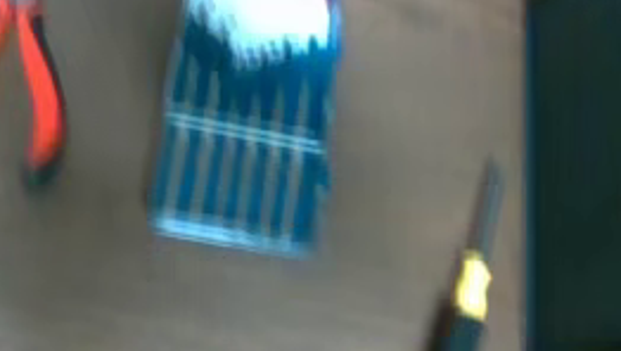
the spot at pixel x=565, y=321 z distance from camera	32.4cm
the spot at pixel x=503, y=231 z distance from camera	35.9cm
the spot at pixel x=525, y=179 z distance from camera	36.9cm
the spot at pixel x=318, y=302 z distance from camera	32.4cm
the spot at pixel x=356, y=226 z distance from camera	33.9cm
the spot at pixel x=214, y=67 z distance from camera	33.2cm
